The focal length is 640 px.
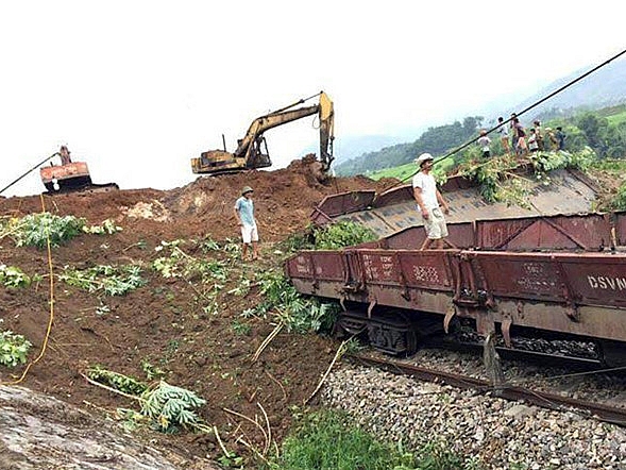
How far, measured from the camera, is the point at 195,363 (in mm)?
9657

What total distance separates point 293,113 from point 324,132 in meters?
1.56

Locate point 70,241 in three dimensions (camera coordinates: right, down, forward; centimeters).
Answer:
(-536, 15, 1420)

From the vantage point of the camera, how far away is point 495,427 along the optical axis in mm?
6031

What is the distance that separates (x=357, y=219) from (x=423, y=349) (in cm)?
439

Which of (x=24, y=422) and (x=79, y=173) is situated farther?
(x=79, y=173)

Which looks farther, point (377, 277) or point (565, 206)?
point (565, 206)

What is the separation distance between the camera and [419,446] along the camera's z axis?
21.4 ft

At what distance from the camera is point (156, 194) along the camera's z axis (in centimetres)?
2097

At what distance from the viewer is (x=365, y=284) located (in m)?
8.60

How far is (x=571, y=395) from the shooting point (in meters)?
6.06

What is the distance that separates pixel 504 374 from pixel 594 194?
11168 millimetres

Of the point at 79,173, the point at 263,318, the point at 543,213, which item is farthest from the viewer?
the point at 79,173

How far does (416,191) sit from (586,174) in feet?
36.7

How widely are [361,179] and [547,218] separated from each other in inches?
573

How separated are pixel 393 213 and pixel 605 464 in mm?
8793

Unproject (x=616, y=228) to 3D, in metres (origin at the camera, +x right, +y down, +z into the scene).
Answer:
(3.91, -0.09, 8.11)

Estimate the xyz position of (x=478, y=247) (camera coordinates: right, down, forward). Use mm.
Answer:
(2530, 186, 9660)

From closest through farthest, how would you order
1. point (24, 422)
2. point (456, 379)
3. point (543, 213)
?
point (24, 422), point (456, 379), point (543, 213)

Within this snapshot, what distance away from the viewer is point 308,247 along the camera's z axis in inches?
497

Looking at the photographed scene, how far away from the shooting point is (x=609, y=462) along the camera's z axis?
4.94 metres

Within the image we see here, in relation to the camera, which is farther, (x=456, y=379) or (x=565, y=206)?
(x=565, y=206)

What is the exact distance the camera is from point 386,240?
10305 millimetres
